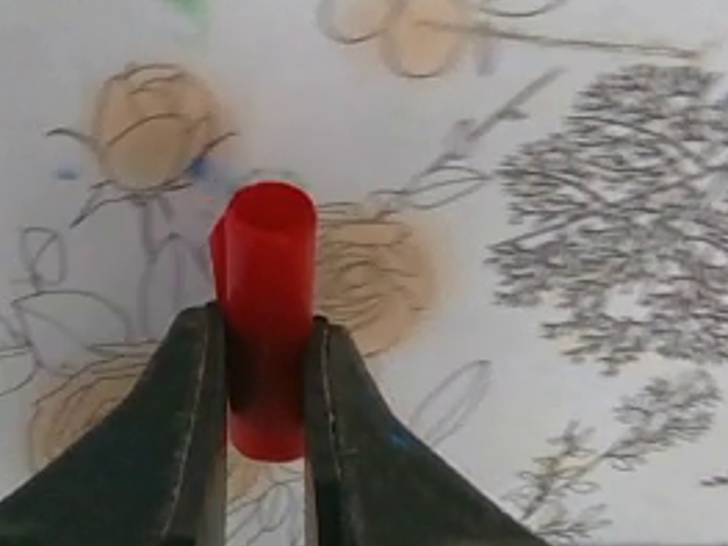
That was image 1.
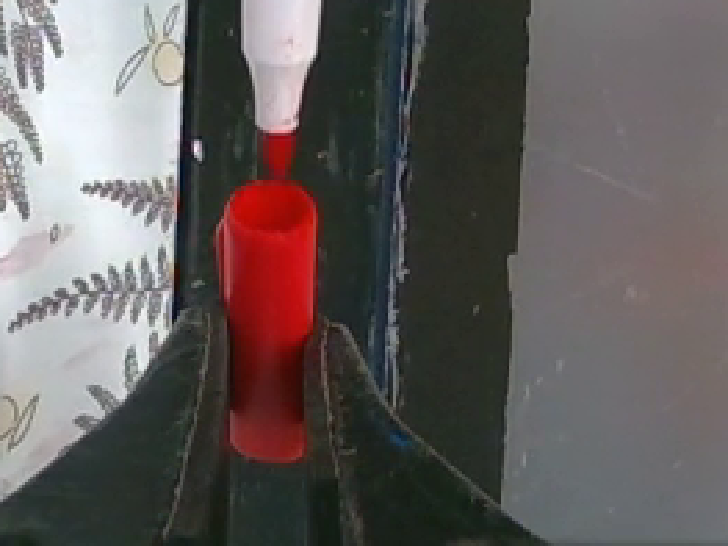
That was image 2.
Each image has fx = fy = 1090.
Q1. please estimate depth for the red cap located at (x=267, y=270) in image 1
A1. Looks like 128 mm.

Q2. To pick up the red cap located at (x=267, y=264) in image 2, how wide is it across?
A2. Probably around 10 mm.

